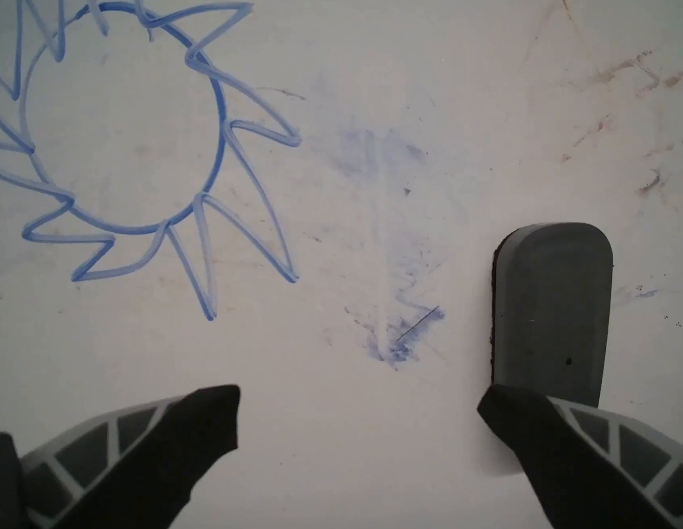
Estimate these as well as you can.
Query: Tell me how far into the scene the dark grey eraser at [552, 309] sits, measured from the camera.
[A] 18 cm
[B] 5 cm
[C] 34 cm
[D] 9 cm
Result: A
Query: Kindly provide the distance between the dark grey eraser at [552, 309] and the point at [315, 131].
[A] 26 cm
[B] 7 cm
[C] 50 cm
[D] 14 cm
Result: D
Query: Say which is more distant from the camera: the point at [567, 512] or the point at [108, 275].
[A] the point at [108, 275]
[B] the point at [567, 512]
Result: A
